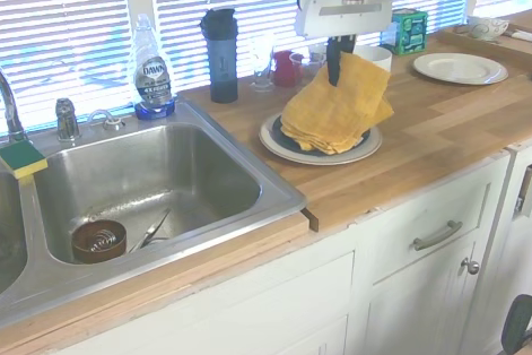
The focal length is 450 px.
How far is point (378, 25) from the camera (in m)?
0.834
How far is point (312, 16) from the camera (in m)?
0.756
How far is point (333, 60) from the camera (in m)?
0.832
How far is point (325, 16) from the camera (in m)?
0.769
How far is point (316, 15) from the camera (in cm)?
76.0
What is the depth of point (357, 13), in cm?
79.9
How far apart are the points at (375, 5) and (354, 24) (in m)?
0.057
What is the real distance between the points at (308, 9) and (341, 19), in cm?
7.6
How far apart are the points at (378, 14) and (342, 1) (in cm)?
9.2
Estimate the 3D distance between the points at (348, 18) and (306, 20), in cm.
9.0
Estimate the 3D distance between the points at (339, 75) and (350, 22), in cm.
10.3
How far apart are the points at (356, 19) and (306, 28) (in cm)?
10.8
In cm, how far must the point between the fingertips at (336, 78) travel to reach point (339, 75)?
1.6
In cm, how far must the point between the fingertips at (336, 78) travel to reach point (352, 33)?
9.2
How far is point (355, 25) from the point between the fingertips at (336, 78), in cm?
10.9
